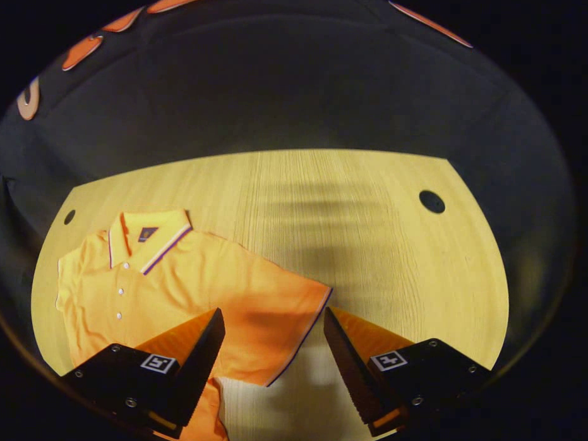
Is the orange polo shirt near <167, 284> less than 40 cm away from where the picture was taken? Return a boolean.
True
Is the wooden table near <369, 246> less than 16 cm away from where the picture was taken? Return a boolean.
False
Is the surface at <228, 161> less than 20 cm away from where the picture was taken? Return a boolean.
False
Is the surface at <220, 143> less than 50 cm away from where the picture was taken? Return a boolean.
True
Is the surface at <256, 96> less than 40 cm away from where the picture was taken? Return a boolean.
True
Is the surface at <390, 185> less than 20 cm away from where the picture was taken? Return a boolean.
False
